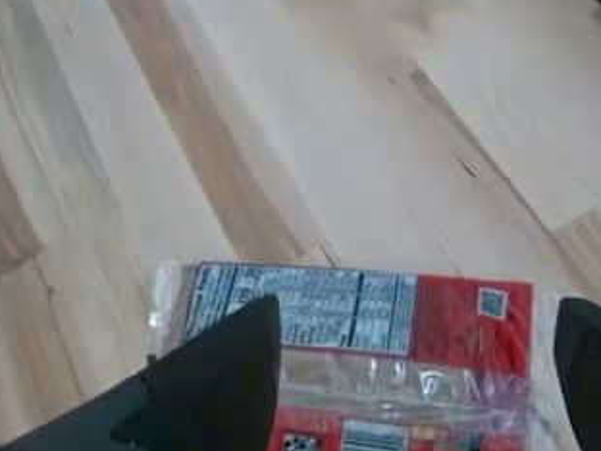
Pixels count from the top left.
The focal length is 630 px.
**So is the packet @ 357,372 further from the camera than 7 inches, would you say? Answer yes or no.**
yes

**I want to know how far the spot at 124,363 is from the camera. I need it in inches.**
Close to 12.4 inches.

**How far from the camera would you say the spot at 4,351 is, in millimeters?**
Roughly 336 millimeters.

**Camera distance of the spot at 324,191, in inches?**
I'd say 12.5 inches.

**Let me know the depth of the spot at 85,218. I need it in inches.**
13.9 inches or so.

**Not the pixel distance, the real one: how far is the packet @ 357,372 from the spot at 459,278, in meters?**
I'd say 0.063 meters.

